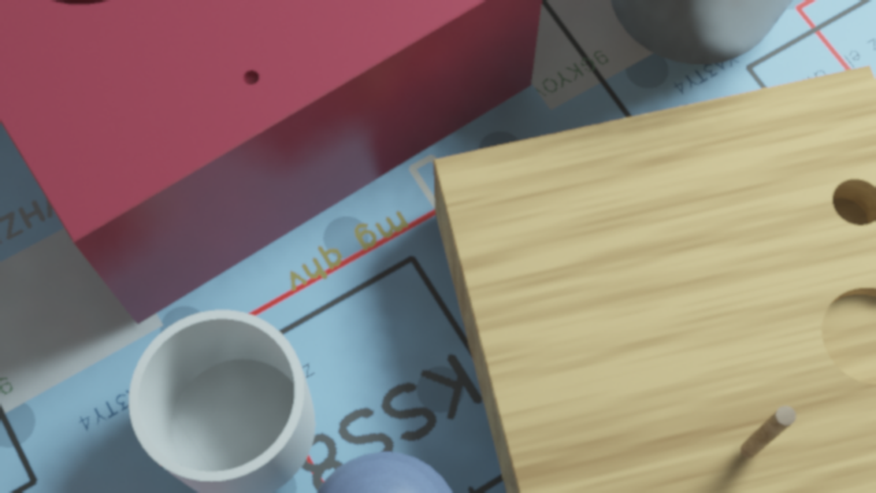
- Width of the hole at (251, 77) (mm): 5 mm
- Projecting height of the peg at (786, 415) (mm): 39 mm
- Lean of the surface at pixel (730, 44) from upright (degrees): 7 deg
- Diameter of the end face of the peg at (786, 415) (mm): 5 mm
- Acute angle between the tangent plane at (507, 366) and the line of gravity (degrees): 90 deg
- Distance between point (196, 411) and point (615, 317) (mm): 130 mm
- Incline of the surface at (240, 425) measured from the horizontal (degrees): 0 deg
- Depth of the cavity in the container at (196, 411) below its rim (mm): 38 mm
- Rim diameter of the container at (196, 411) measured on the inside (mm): 43 mm
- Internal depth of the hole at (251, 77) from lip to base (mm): 3 mm
